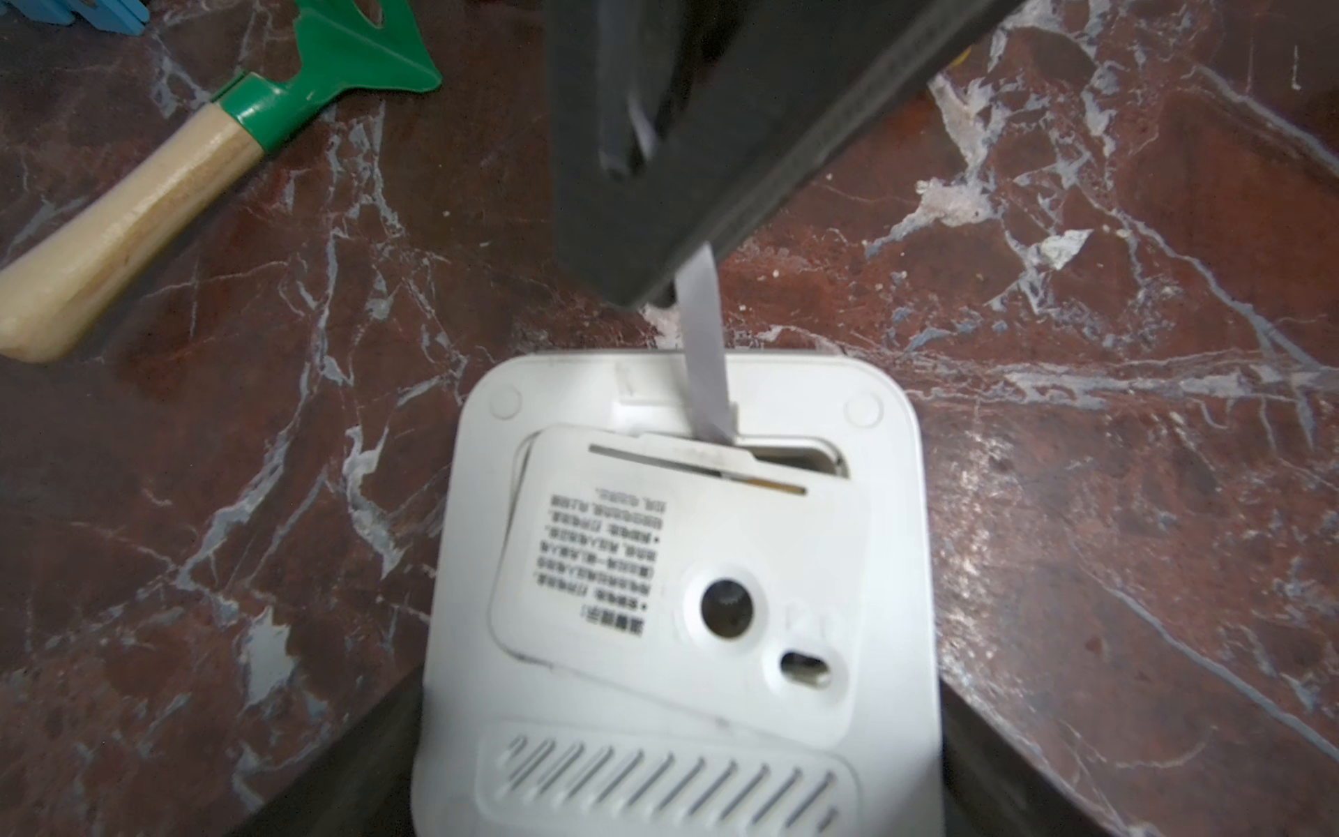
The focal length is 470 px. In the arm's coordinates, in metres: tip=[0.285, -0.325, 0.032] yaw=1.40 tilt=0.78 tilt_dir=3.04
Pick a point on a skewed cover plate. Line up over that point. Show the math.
Skewed cover plate: at (759, 550)
Where the gripper would land: (668, 681)
Offset right in the image ≈ 0.016 m
Offset up in the image ≈ 0.023 m
Image right, in the arm's axes = (cos(yaw), sin(yaw)) = (cos(1.40), sin(1.40)) = (0.170, 0.985)
Image up, in the arm's axes = (-sin(yaw), cos(yaw)) = (-0.985, 0.170)
Move = offset right × image right + offset up × image up = 0.016 × (0.170, 0.985) + 0.023 × (-0.985, 0.170) = (-0.020, 0.020) m
New position = tip + move = (0.285, -0.325) + (-0.020, 0.020) = (0.265, -0.305) m
Length of the move = √((-0.020)² + 0.020²) = 0.028 m
Lined up to begin with (within 0.02 m)? 0.028 ≥ 0.02, so no
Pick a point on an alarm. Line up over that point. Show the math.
Alarm: at (682, 579)
Where the gripper would land: (668, 681)
Offset right in the image ≈ 0.004 m
Offset up in the image ≈ 0.019 m
Image right, in the arm's axes = (cos(yaw), sin(yaw)) = (cos(1.40), sin(1.40)) = (0.170, 0.985)
Image up, in the arm's axes = (-sin(yaw), cos(yaw)) = (-0.985, 0.170)
Move = offset right × image right + offset up × image up = 0.004 × (0.170, 0.985) + 0.019 × (-0.985, 0.170) = (-0.018, 0.007) m
New position = tip + move = (0.285, -0.325) + (-0.018, 0.007) = (0.267, -0.318) m
Length of the move = √((-0.018)² + 0.007²) = 0.019 m
Lined up to begin with (within 0.02 m)? 0.019 < 0.02, so yes
